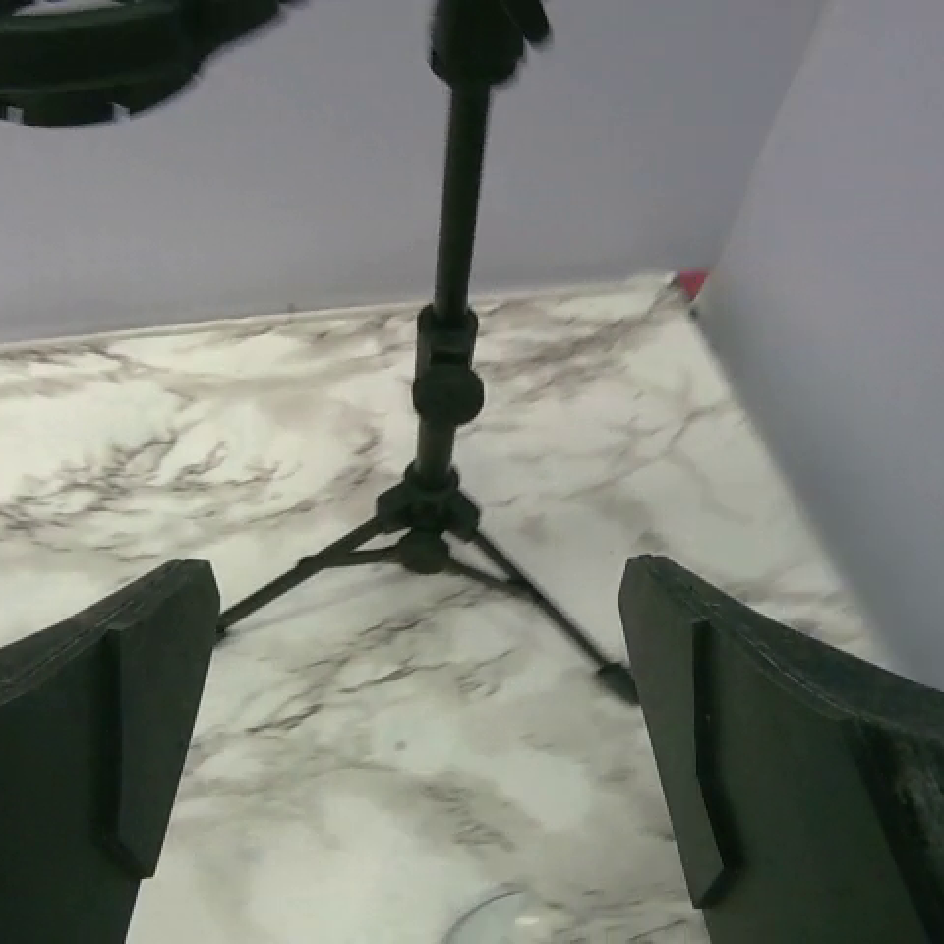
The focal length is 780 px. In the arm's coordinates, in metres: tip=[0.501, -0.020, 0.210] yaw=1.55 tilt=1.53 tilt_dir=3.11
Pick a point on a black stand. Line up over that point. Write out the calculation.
Black stand: at (476, 34)
Spot straight below the gripper: (381, 827)
Gap right in the image ≈ 0.006 m
Gap up in the image ≈ 0.098 m
Image right, in the arm's axes = (cos(yaw), sin(yaw)) = (cos(1.55), sin(1.55)) = (0.021, 1.000)
Image up, in the arm's axes = (-sin(yaw), cos(yaw)) = (-1.000, 0.021)
Move = gap right × image right + gap up × image up = 0.006 × (0.021, 1.000) + 0.098 × (-1.000, 0.021) = (-0.098, 0.008) m
Goal = tip + move = (0.501, -0.020) + (-0.098, 0.008) = (0.403, -0.012) m
Distance to move = √((-0.098)² + 0.008²) = 0.098 m
Lined up before the move (within 0.02 m)? 0.098 ≥ 0.02, so no
